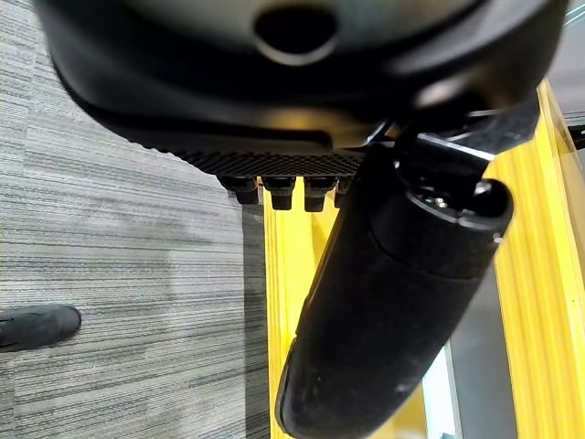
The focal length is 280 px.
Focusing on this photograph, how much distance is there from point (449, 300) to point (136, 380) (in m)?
0.630

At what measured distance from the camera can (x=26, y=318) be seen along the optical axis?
0.426 meters

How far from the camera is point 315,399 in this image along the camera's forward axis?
86 mm

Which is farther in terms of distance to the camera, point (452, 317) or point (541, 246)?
point (541, 246)

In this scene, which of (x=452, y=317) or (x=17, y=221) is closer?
(x=452, y=317)

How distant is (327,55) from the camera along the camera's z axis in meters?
0.044

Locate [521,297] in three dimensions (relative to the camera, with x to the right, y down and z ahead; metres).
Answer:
(0.193, 0.060, 0.248)

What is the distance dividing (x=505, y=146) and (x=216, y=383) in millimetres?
687

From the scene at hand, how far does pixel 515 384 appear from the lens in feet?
0.812

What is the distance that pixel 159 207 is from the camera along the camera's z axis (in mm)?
591

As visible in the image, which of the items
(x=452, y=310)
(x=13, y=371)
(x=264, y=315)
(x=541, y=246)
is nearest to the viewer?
(x=452, y=310)

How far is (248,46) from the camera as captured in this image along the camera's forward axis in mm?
44

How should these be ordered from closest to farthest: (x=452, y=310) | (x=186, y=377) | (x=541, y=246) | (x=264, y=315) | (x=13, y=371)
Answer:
(x=452, y=310) → (x=541, y=246) → (x=13, y=371) → (x=186, y=377) → (x=264, y=315)

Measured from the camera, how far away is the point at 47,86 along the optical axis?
1.668 feet

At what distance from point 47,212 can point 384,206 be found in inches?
24.85

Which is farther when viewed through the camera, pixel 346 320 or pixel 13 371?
pixel 13 371

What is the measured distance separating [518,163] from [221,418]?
2.264 feet

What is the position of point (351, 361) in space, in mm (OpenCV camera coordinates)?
(12, 36, 76)

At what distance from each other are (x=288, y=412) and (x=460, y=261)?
0.076 m

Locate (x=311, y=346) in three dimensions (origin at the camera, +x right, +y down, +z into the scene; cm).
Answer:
(0.1, 3.3, 7.9)

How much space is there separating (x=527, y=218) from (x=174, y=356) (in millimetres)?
621

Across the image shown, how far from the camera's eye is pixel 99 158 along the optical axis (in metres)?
0.541

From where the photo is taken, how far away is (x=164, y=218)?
23.32 inches
